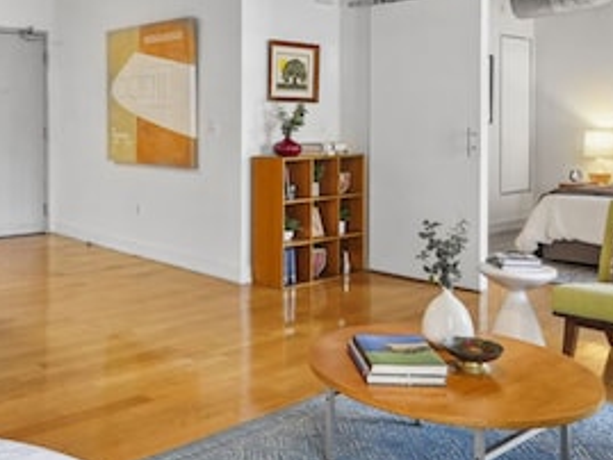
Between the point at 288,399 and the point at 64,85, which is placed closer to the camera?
the point at 288,399

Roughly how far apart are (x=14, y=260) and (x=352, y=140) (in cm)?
313

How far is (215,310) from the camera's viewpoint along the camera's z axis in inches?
190

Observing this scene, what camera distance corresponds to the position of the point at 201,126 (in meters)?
5.76

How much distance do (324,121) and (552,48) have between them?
3.53 m

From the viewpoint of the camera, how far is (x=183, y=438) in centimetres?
292

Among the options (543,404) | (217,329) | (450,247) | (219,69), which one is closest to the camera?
(543,404)

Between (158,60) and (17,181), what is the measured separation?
2412mm

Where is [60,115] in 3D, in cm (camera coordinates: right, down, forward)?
(-263, -122, 730)

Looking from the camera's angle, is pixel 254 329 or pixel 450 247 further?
pixel 254 329

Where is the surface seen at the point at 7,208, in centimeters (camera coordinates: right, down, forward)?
(-315, -21, 721)

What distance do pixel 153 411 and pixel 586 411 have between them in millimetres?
1649

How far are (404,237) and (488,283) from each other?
0.69 m

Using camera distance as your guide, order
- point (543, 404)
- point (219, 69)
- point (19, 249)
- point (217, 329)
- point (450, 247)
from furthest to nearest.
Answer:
point (19, 249) > point (219, 69) > point (217, 329) > point (450, 247) > point (543, 404)

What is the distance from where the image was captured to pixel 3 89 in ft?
23.1

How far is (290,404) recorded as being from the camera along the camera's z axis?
335cm

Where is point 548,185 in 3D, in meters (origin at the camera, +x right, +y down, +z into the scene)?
(2.58, -0.54, 8.72)

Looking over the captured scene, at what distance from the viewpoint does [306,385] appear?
3.60 m

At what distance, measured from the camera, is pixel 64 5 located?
23.3 ft

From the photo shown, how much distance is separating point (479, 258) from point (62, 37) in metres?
4.63

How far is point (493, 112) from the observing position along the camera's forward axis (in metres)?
8.12

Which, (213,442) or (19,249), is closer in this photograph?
(213,442)

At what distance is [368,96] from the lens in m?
6.19
